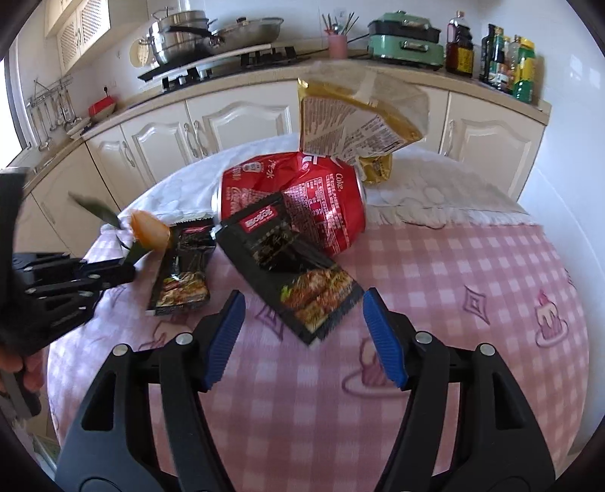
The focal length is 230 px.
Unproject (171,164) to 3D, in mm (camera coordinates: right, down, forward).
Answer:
(-547, -286, 826)

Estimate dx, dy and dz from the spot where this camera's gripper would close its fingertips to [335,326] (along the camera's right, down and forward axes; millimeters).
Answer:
(19, 22, 9)

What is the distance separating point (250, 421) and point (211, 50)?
1.013 metres

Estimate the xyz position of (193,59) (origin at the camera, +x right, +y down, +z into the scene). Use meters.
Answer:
(-0.485, -0.765, 0.733)

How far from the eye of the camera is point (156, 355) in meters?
0.066

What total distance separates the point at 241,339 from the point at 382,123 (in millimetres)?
172

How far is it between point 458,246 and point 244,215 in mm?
175

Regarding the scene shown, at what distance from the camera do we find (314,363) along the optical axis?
0.399 feet

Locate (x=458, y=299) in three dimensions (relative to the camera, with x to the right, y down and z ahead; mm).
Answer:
(112, 48, 136)

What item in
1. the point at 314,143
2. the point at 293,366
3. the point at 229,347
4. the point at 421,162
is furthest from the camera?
the point at 421,162

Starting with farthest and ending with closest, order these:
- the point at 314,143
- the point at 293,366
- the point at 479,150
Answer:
the point at 479,150 → the point at 314,143 → the point at 293,366

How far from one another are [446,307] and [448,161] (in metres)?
0.220

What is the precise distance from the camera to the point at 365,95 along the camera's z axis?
0.131m

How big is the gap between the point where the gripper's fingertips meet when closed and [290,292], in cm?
1.4

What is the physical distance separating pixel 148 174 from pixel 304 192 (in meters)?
1.057

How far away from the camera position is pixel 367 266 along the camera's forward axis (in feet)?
0.548

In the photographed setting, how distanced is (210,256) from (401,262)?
0.501 ft

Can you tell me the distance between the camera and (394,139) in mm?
150

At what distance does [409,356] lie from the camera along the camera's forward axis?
0.067m

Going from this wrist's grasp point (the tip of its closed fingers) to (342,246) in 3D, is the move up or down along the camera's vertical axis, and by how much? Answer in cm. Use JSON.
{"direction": "up", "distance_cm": 2.7}

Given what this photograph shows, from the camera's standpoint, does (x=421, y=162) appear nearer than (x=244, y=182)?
No

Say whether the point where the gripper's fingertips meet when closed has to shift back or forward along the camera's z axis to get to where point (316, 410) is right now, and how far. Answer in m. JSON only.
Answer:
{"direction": "back", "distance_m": 0.028}

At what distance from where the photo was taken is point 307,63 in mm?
588

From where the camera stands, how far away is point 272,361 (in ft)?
0.408

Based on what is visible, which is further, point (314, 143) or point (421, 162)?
point (421, 162)

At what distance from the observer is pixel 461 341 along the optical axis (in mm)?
115

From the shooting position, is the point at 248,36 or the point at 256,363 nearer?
the point at 256,363
